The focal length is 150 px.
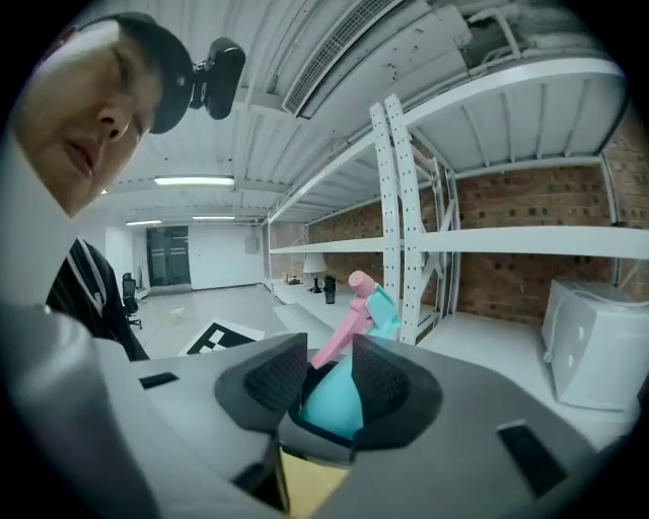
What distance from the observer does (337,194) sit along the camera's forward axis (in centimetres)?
118.1

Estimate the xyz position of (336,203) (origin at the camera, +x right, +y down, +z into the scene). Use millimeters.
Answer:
(71, -557, 1445)

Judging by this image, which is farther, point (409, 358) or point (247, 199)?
point (247, 199)

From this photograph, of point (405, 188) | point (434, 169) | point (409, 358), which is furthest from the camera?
point (434, 169)

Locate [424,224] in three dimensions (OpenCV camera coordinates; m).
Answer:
(0.681, -0.253, 0.976)

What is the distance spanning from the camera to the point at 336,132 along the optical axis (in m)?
1.27

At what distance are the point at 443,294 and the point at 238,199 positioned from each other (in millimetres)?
4711

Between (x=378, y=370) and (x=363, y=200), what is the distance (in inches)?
57.53

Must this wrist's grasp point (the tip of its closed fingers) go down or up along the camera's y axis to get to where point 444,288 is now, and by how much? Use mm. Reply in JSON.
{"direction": "down", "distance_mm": 124}

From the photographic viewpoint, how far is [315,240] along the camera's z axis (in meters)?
2.37

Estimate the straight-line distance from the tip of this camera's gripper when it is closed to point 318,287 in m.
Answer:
1.36

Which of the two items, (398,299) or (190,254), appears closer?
(398,299)

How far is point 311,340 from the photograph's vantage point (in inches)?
55.07

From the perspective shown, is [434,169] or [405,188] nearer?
[405,188]

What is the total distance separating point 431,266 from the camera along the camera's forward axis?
51.2cm

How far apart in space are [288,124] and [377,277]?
6.579 feet

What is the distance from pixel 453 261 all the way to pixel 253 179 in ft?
11.46

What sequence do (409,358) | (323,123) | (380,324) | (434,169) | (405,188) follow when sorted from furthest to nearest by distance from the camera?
(323,123), (434,169), (405,188), (380,324), (409,358)

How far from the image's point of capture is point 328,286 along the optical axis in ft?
3.52

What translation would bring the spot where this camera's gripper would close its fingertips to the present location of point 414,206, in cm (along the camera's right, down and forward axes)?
(26.8, -21.7, 31.2)

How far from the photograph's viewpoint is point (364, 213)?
1.47 metres

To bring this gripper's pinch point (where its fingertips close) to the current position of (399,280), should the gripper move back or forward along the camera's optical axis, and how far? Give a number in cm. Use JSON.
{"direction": "forward", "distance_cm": 38.6}

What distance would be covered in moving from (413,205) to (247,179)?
3347 mm

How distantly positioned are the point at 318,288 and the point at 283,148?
2.04 metres

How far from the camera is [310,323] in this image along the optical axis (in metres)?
1.72

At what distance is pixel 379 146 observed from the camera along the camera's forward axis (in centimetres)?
47.7

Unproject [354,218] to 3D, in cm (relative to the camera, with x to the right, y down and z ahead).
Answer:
(27.4, -44.6, 159.6)
